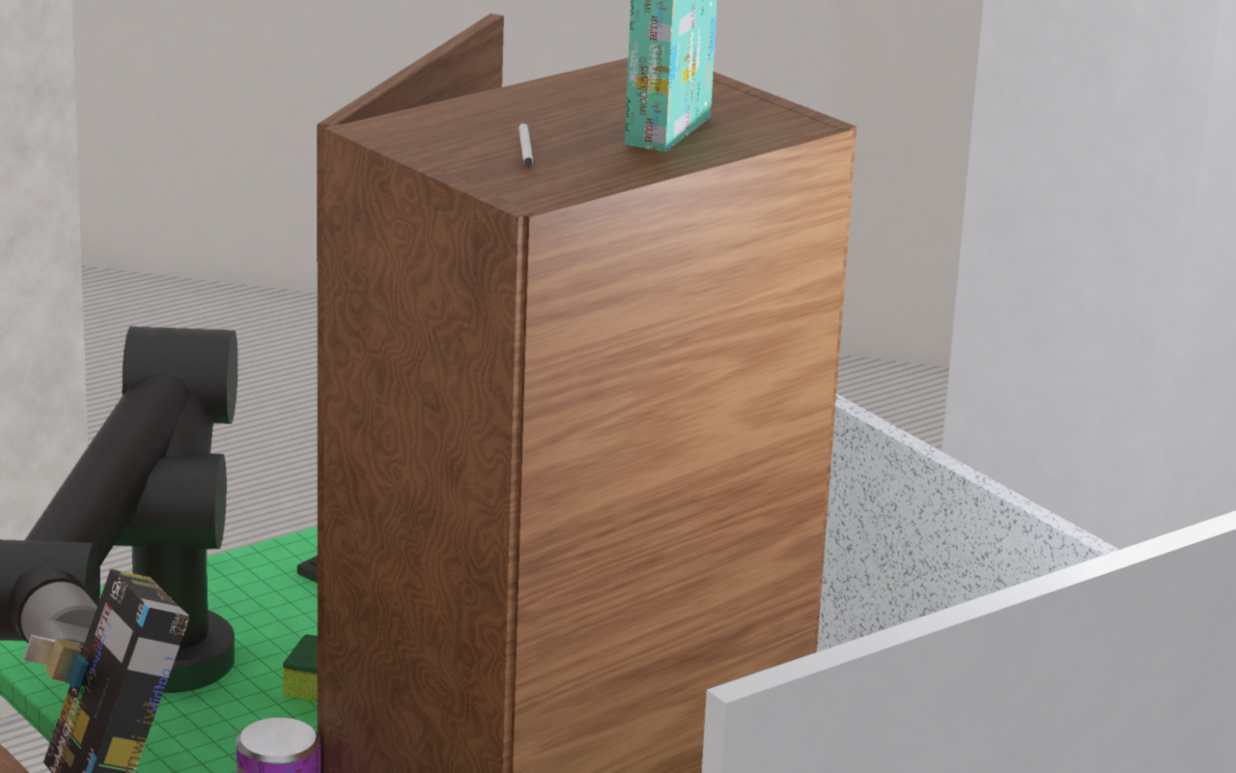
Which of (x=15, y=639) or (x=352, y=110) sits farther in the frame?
(x=15, y=639)

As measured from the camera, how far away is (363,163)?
7.876 feet

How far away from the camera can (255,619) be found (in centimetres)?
307.5

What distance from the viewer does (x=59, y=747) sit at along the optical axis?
8.451 feet

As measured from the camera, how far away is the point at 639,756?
8.419ft

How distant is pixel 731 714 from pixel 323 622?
772 mm

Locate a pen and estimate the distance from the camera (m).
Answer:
(525, 145), 2.391 m

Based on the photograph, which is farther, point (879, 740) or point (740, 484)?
point (740, 484)

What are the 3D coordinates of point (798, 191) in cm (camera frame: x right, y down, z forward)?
(14.7, -15.9, 245.9)

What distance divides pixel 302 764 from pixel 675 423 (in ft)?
1.563

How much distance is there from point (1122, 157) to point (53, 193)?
166.3 cm

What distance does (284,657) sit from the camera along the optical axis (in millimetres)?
3007

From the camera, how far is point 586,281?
7.646 feet

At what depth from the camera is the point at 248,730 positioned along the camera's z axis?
2664mm

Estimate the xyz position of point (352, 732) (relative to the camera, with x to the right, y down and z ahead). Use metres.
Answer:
(-0.231, 0.302, 2.624)

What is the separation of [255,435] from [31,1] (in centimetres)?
150.6

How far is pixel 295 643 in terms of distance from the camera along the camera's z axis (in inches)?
119.47

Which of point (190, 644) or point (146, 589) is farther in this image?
point (190, 644)
